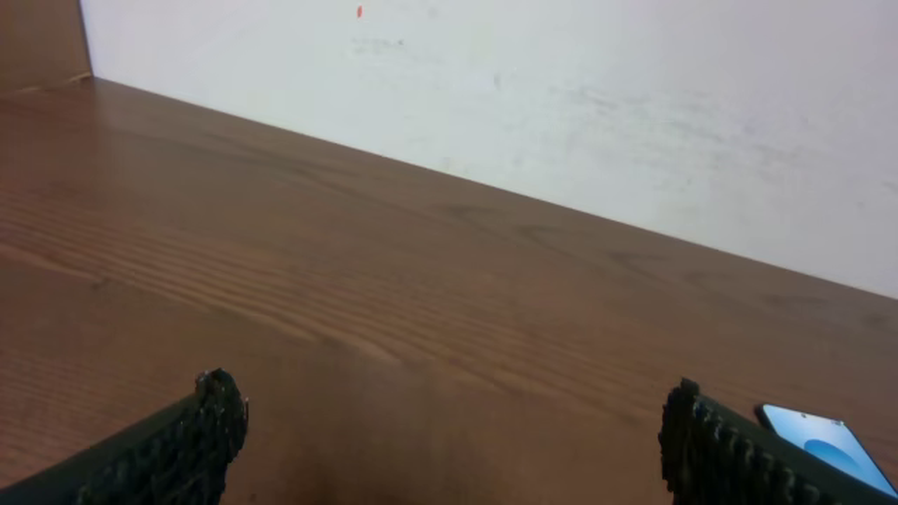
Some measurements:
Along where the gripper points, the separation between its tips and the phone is 18 centimeters.
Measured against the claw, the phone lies right.
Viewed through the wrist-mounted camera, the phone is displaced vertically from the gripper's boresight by 21 centimeters down.
